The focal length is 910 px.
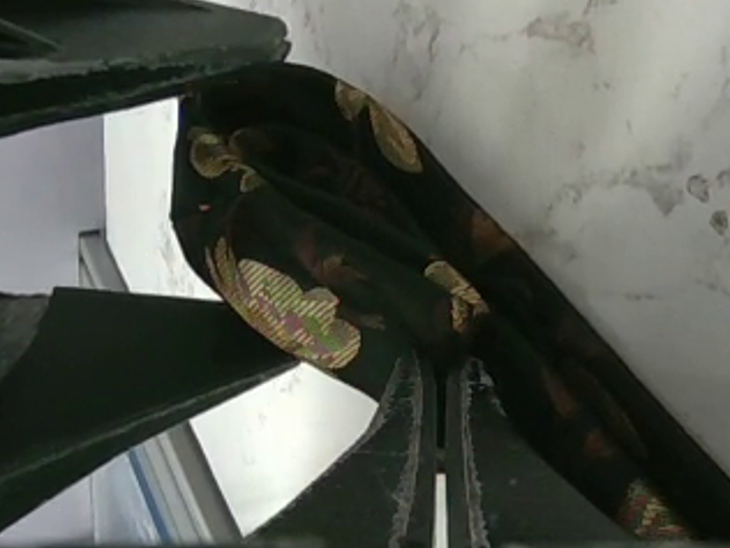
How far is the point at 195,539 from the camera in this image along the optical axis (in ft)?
1.335

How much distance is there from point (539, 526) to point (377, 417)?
0.040m

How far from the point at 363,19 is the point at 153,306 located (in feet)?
0.251

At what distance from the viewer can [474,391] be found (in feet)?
0.406

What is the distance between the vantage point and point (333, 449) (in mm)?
247

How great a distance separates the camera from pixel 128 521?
1.747ft

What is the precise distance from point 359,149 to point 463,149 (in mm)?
23

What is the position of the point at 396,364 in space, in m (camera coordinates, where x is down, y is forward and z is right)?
(0.014, 0.142, 0.005)

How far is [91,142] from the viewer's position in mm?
484

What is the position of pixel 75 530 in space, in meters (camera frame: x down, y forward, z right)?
(0.178, 0.653, -0.199)

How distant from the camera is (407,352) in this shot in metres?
0.146

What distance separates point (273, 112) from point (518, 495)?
0.113 m

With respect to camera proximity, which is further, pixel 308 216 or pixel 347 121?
pixel 347 121

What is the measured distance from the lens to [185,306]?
20.1 centimetres

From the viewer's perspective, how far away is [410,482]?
0.094 meters

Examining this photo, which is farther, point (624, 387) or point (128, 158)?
point (128, 158)

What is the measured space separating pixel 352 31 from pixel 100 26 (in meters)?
0.061

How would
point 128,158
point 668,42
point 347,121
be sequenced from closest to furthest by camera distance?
1. point 668,42
2. point 347,121
3. point 128,158

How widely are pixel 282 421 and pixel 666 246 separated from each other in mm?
178

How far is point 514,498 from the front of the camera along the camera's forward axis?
0.288ft

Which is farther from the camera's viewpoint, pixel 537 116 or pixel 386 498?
pixel 537 116

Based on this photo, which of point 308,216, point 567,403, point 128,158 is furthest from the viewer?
point 128,158

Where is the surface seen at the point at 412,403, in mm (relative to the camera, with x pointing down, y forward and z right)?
(17, 120, 7)
